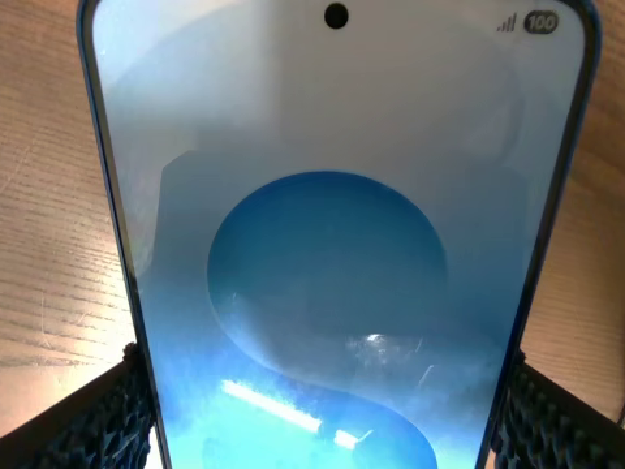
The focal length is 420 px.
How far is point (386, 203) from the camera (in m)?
0.073
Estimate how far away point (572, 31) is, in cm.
6.2
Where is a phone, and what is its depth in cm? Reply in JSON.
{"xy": [337, 136], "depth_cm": 6.9}
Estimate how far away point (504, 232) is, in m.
0.075
